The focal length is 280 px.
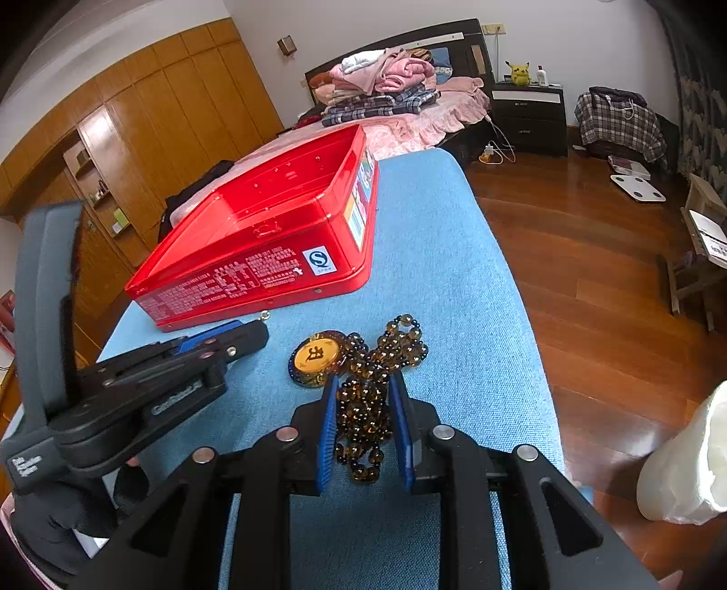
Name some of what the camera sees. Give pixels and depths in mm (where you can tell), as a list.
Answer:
- round gold medallion (316, 356): 145 mm
- blue table (445, 254): 177 mm
- white plastic bag (686, 463)
- brown bead necklace (368, 390)

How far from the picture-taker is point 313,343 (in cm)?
15.3

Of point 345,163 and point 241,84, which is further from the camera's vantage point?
point 241,84

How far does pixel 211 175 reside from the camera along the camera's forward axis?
1566mm

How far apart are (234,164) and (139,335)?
195.6 cm

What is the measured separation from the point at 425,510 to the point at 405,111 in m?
1.350

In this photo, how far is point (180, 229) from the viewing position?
0.949ft

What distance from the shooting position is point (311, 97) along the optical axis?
246.6 centimetres

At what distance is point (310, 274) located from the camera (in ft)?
0.568

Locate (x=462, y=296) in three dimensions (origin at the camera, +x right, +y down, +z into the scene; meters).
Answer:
(0.055, -0.008, 0.148)

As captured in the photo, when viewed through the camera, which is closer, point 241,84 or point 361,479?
point 361,479

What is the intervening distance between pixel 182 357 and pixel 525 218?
1.206m

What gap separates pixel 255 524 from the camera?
43 mm

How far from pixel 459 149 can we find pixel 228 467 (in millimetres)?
1640

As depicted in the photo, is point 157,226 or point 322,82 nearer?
point 322,82

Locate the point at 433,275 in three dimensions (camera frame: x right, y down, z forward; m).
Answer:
(0.043, -0.021, 0.168)

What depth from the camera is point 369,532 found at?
3.27 inches

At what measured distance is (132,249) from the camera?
2336 mm
